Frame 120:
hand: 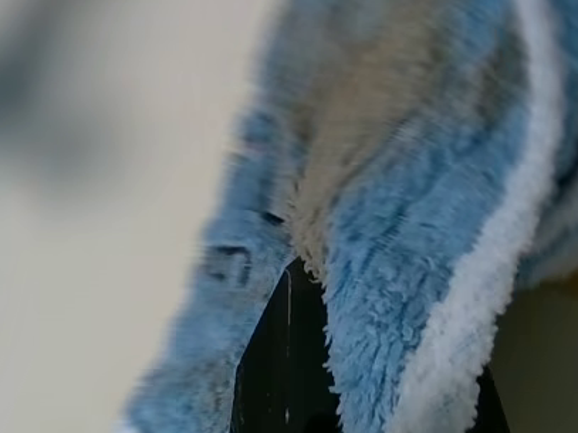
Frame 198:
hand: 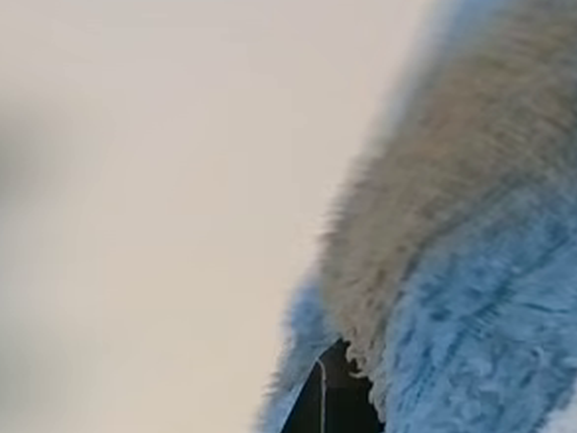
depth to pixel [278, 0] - 27.7 cm
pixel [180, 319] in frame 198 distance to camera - 25.7 cm
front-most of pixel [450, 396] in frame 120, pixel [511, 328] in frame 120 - pixel [450, 396] in frame 120
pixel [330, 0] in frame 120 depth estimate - 15.0 cm
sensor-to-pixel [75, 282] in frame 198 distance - 28.4 cm
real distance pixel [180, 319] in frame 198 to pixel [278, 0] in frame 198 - 11.4 cm
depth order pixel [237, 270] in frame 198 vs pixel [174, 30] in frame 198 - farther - pixel [174, 30] in frame 198
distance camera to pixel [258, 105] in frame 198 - 26.7 cm
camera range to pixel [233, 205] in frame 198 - 26.0 cm
